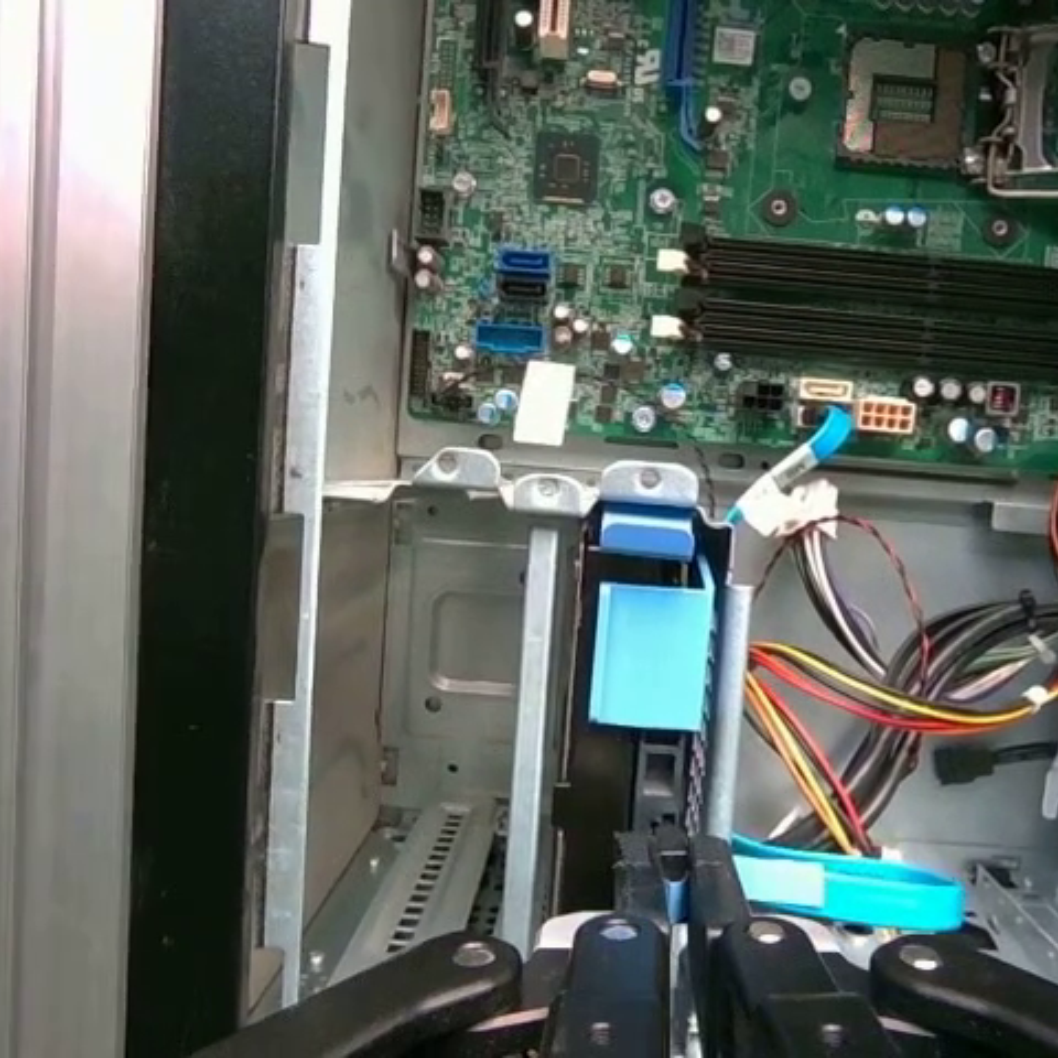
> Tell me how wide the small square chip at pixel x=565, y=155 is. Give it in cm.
2.1 centimetres
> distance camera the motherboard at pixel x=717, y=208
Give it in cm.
29.0 centimetres
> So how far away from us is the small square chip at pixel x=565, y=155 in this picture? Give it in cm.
28.8 centimetres
